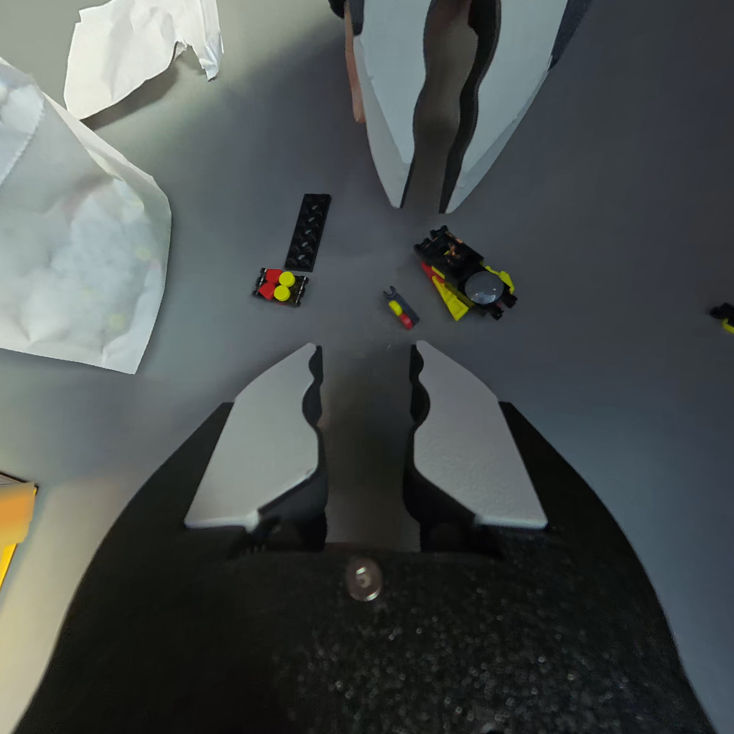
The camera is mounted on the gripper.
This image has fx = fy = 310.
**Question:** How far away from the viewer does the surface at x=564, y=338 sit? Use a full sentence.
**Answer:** Seen from the camera, the surface at x=564, y=338 lies at a depth of 139mm.

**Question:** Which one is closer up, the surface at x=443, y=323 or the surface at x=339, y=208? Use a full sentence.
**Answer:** Of the surface at x=443, y=323 and the surface at x=339, y=208, the lower depth value goes to the surface at x=443, y=323.

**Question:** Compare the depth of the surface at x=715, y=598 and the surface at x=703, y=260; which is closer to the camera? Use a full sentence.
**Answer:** For the surface at x=715, y=598 versus the surface at x=703, y=260, closer to the camera is the surface at x=715, y=598.

